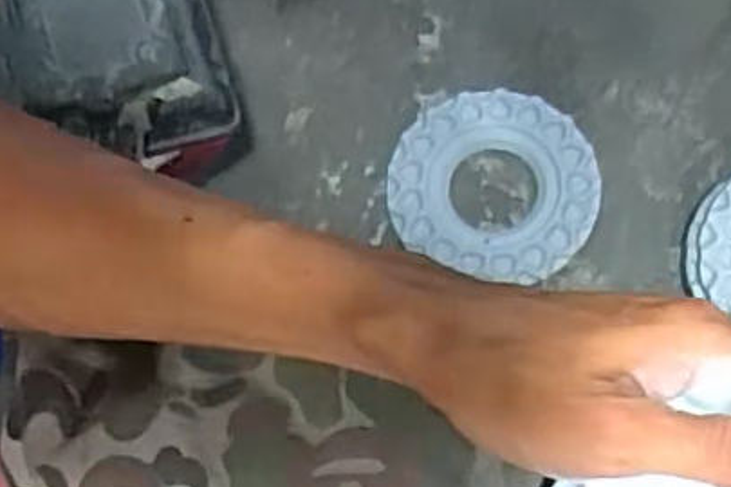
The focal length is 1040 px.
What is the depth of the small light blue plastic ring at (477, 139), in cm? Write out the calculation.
Edge pixels: (384, 188), (601, 188)
Real span ≈ 17.5 cm
Apparent span = 601 - 384 = 217 px
Distance from the camera = focal length × real span / apparent span = 1040 × 17.5 / 217 = 83.9 cm
